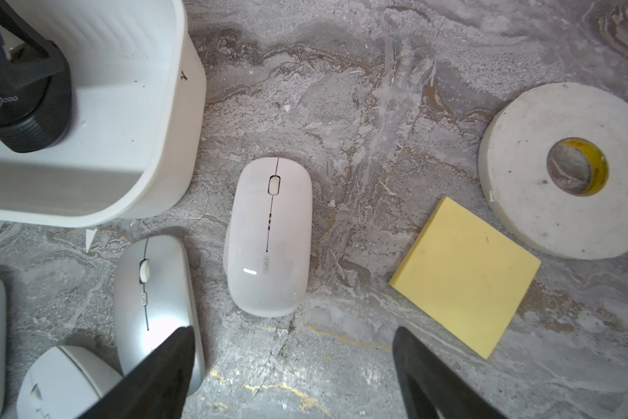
[INFO] measured fingertip distance to the tape roll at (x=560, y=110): 249 mm
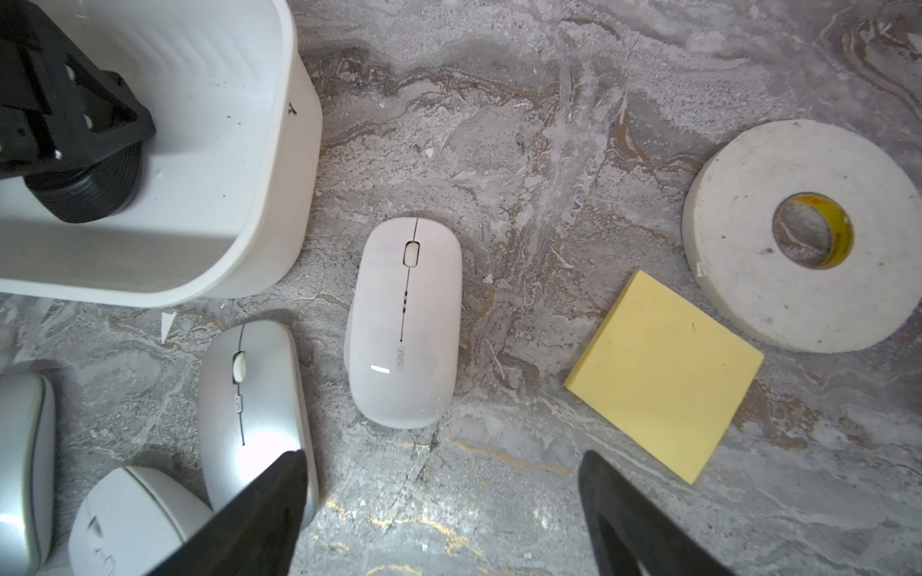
[INFO] measured fingertip distance to the white mouse at (x=405, y=313): 83 mm
